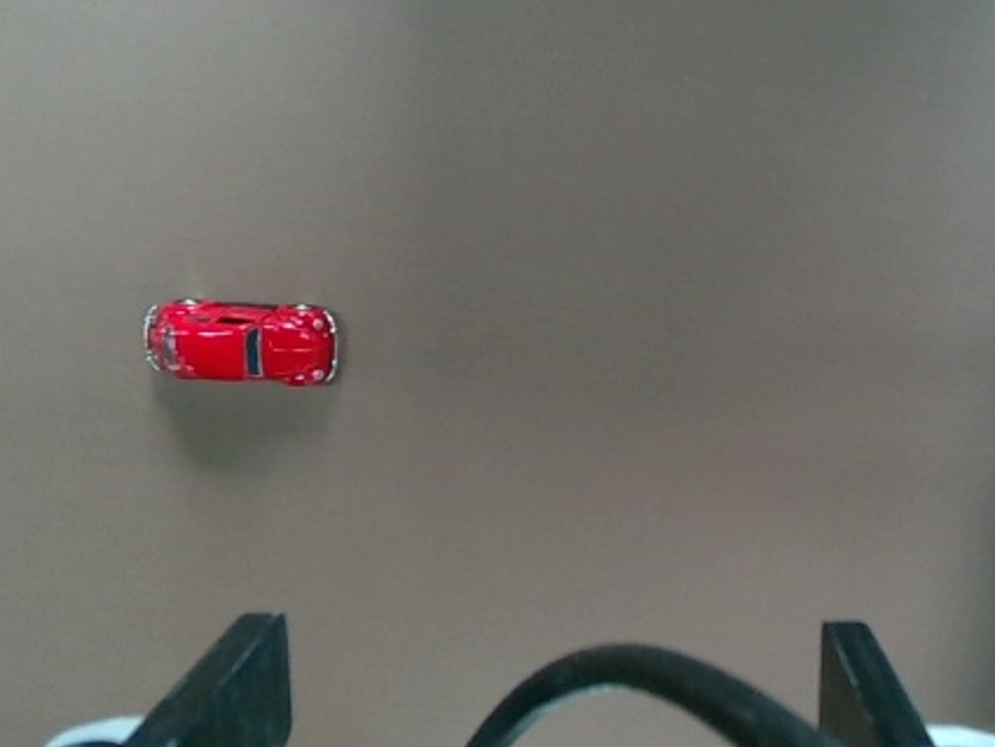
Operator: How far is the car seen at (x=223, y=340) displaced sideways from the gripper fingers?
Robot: Roughly 19.4 cm to the left for the car seen at (x=223, y=340).
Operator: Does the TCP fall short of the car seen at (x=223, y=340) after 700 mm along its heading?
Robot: No.
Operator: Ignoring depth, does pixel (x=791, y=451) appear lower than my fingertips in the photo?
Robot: No.
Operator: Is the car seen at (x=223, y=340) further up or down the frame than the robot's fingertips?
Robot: The car seen at (x=223, y=340) is further up in the frame.
